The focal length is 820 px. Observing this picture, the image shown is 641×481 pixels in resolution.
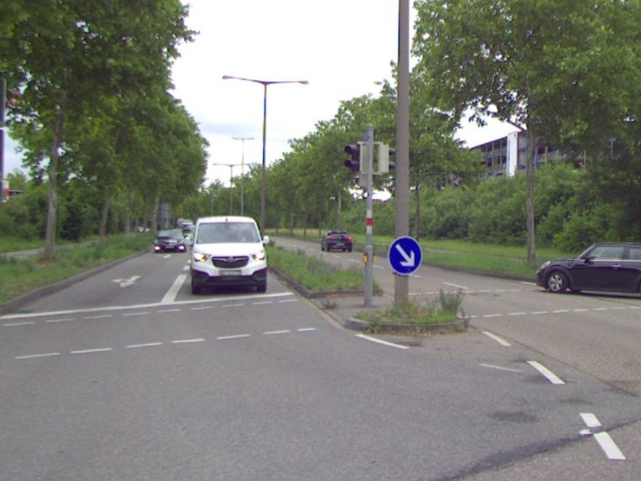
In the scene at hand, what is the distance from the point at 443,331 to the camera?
12.3 metres

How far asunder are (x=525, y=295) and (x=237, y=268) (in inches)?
289

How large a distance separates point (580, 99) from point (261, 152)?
25.3 metres

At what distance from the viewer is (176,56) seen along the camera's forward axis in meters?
29.9

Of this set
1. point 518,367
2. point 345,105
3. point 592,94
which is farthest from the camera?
point 345,105

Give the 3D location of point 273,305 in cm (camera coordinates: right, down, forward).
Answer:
(-92, 125, 1656)

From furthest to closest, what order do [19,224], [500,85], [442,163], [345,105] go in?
[345,105]
[19,224]
[442,163]
[500,85]

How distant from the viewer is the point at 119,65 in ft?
93.7

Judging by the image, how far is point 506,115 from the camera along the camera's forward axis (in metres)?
32.1

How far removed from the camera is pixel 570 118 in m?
27.4

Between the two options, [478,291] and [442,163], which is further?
[442,163]

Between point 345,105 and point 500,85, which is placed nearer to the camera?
point 500,85

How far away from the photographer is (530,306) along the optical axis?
17.6 metres

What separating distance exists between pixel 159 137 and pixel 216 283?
31082 millimetres

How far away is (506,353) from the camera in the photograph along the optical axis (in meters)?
10.3

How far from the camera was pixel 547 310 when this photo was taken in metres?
16.5

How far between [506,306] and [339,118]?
49.5 m

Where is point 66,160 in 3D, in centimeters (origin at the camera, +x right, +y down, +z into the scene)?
(-1374, -416, 4549)

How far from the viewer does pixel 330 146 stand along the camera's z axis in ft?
206

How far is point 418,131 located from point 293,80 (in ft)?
28.2

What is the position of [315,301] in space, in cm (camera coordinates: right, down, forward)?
(-8, 123, 1736)

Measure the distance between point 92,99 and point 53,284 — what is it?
12.2 meters
